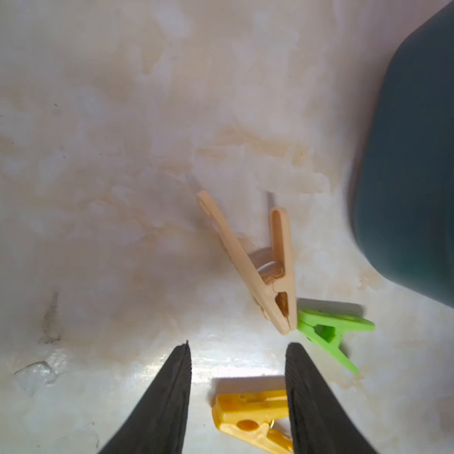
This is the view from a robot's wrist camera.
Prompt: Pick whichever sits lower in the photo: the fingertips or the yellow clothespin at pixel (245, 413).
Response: In the photo, the yellow clothespin at pixel (245, 413) appears lower than the fingertips.

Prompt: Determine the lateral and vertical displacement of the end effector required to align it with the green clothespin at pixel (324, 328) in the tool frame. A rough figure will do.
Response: Move the gripper 5cm right and 2cm down.

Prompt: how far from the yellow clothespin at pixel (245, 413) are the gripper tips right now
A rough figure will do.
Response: About 4cm straight-line.

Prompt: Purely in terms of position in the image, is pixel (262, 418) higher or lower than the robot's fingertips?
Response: Pixel (262, 418) is lower in the image.

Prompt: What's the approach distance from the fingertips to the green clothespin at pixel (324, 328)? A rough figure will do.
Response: 4cm in the pointing direction.

